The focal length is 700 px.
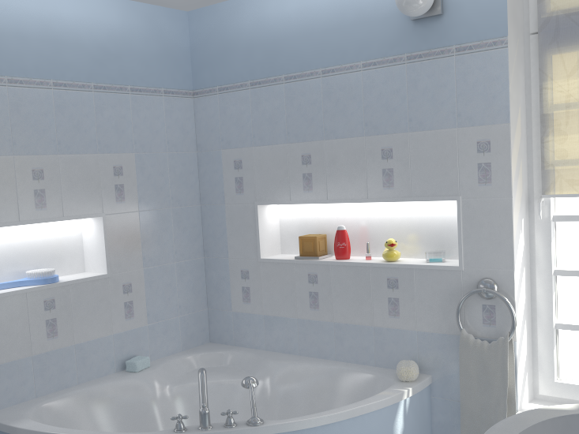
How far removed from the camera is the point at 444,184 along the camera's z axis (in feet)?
11.1

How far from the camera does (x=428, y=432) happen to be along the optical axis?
3504 mm

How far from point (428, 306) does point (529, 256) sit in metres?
0.54

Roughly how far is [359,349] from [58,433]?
63.3 inches

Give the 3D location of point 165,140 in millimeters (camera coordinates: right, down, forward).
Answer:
(-741, -455, 4180)

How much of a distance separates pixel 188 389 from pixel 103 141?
145 centimetres

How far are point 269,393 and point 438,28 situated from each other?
2085 millimetres

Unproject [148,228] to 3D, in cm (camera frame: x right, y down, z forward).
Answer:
(-83, 7, 406)

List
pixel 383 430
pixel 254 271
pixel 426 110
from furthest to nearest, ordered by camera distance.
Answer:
pixel 254 271 → pixel 426 110 → pixel 383 430

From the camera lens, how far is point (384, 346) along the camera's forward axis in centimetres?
368

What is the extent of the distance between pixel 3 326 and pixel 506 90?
2.60 meters

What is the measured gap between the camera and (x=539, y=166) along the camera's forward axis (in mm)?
3305

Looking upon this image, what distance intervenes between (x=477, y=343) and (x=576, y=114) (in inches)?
44.6

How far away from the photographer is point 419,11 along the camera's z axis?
10.6 ft

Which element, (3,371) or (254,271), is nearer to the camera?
(3,371)

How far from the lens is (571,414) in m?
1.82

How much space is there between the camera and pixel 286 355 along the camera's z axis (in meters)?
4.05

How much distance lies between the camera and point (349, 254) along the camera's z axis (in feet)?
12.7

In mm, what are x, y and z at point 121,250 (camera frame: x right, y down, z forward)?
(-946, 189, 3910)

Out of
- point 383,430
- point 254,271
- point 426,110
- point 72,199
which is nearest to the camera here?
point 383,430

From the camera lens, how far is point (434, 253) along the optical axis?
3546mm

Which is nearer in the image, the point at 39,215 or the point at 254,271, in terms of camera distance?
the point at 39,215

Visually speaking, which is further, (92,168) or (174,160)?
(174,160)
